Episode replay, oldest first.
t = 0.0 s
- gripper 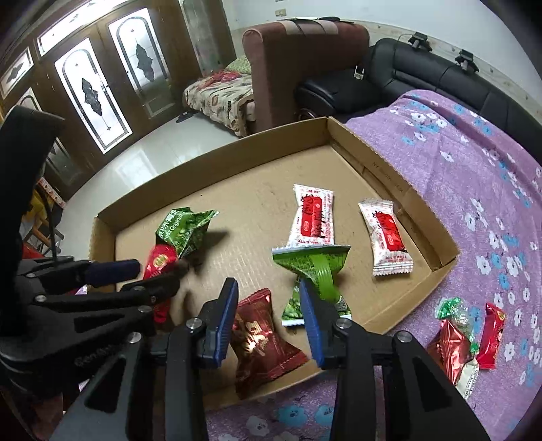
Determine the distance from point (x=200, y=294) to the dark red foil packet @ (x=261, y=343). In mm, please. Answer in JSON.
{"answer_mm": 73}

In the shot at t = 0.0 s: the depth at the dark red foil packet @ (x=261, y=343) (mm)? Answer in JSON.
{"answer_mm": 108}

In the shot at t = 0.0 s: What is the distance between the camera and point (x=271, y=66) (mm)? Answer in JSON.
{"answer_mm": 855}

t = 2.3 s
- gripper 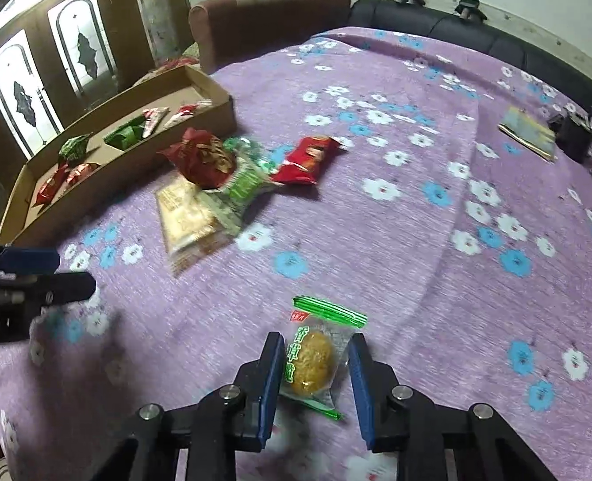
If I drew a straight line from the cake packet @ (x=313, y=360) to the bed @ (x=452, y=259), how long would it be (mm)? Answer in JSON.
{"answer_mm": 105}

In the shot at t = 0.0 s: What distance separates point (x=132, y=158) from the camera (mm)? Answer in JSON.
{"answer_mm": 1965}

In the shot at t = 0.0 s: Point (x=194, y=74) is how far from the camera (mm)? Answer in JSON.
{"answer_mm": 2115}

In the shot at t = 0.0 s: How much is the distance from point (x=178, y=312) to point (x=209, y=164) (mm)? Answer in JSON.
{"answer_mm": 148}

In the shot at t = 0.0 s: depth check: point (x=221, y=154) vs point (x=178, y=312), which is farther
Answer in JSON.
{"answer": "point (x=221, y=154)"}

